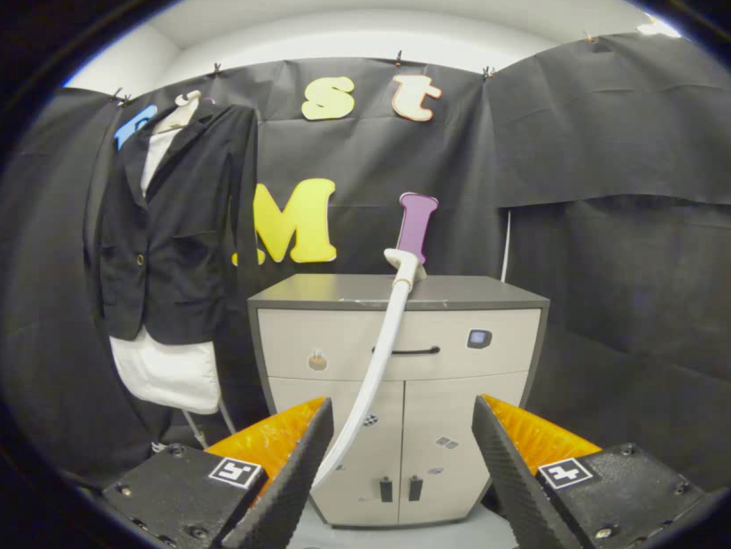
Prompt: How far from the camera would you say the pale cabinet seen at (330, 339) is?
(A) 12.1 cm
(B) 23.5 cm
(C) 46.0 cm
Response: C

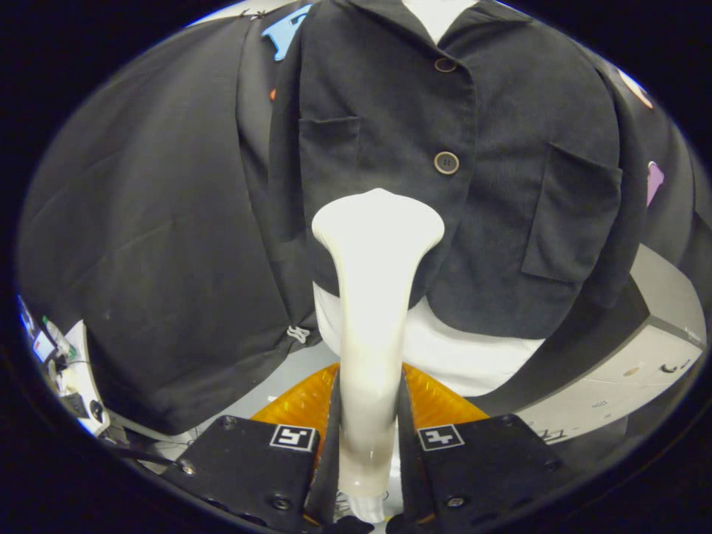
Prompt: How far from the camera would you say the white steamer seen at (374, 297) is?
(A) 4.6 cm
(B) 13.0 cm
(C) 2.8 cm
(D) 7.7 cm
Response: B

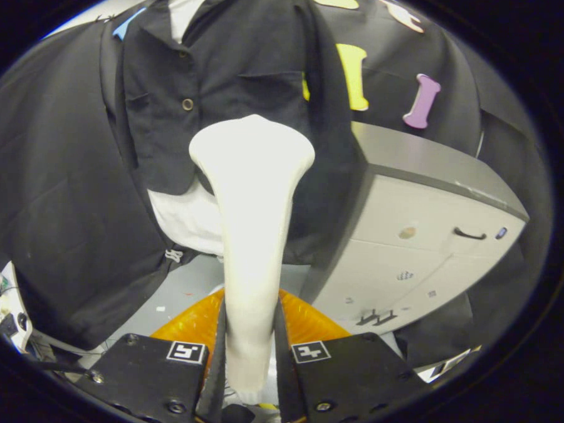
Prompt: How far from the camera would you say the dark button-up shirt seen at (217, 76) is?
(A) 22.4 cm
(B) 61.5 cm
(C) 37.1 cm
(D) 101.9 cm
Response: A

